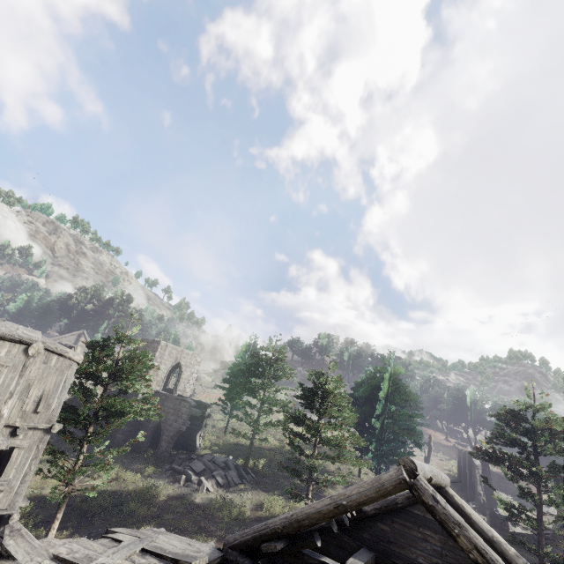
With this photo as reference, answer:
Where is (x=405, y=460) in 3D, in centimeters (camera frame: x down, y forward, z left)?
(420, 664, -292)

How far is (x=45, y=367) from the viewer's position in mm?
11008

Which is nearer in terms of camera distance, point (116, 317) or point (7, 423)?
point (7, 423)

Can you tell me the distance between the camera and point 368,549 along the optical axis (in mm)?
9438

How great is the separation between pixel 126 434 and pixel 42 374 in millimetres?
18195

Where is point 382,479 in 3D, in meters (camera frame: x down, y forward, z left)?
(4.52, 6.44, -2.30)

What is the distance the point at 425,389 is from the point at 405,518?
79031 millimetres

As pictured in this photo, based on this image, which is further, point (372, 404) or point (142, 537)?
point (372, 404)

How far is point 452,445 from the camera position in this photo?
187 ft

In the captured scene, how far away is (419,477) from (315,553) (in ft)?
15.5

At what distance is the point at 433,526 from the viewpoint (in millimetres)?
9117

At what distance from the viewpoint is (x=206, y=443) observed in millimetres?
27703

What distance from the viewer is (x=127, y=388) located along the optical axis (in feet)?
50.8

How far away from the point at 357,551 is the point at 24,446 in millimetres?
12374

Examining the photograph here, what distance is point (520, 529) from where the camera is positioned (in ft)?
86.4

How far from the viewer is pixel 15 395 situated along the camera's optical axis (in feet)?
27.9

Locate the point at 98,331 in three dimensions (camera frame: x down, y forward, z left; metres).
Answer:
(9.94, 56.28, 36.67)

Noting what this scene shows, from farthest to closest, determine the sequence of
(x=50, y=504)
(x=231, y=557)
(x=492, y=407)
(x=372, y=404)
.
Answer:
(x=492, y=407)
(x=372, y=404)
(x=50, y=504)
(x=231, y=557)

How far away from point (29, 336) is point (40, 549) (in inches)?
222

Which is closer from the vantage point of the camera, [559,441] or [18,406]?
[18,406]

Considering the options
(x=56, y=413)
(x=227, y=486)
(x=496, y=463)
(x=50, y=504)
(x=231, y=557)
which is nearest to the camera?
(x=231, y=557)

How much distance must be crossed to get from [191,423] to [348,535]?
21.1 metres

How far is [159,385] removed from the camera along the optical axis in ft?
92.5
